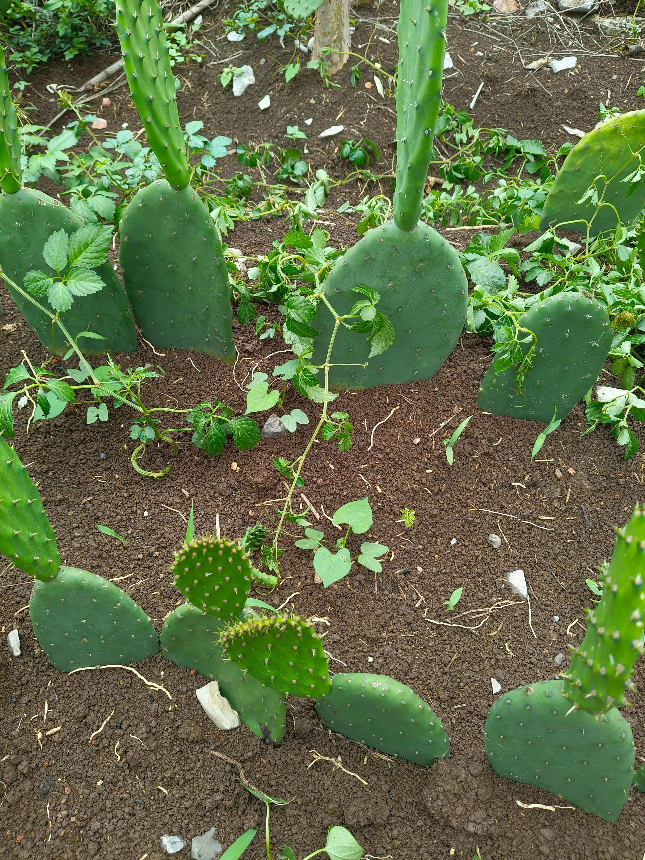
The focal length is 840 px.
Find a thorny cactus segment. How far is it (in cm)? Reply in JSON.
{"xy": [175, 272], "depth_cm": 89.2}
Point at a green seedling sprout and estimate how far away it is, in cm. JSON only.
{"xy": [545, 433], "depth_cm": 90.3}
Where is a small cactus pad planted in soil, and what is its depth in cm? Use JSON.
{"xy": [404, 301], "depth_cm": 85.2}
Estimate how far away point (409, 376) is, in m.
0.937
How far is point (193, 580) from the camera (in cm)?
65.7
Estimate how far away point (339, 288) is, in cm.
83.9
